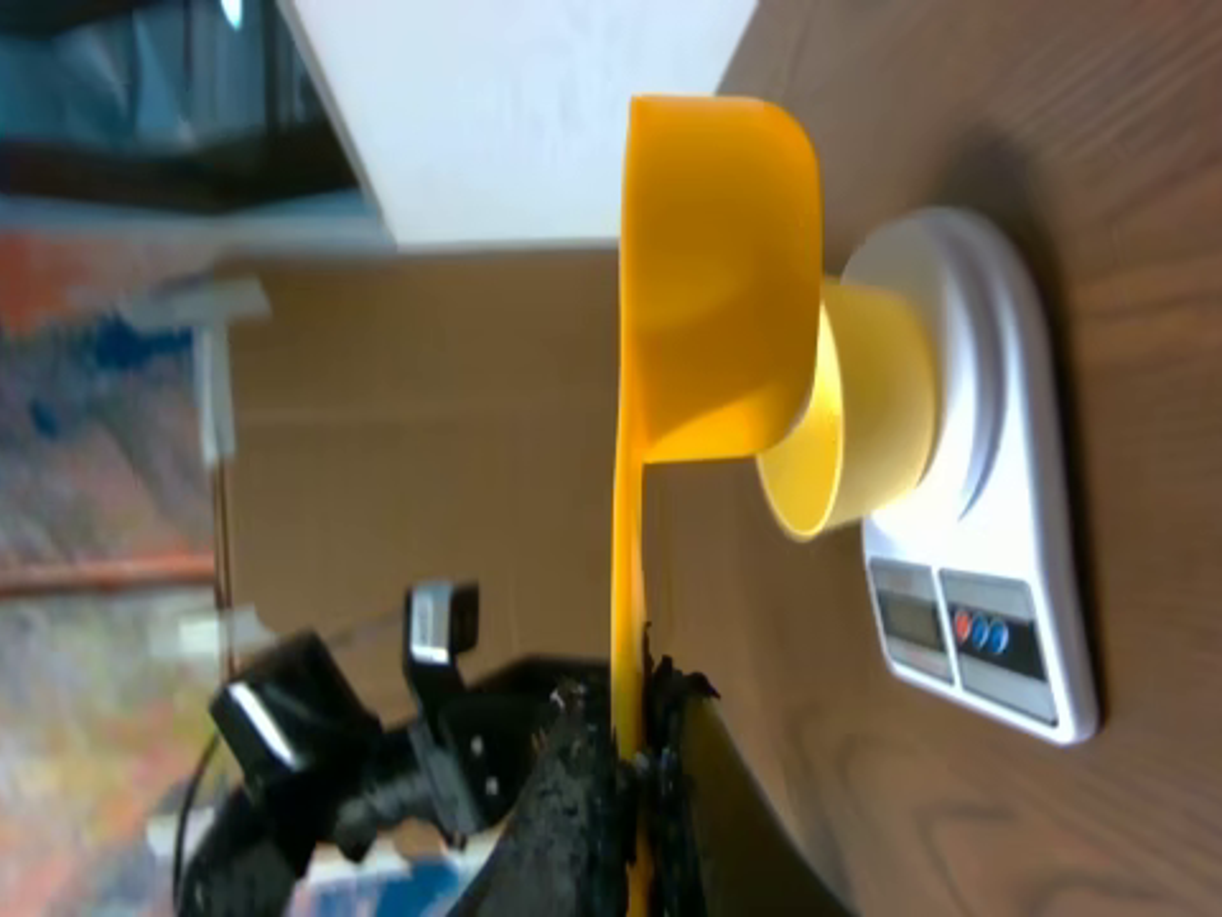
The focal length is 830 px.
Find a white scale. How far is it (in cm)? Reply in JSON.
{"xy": [968, 546], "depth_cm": 34.4}
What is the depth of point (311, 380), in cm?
113.4
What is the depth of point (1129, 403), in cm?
27.9
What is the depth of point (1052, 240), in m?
0.31
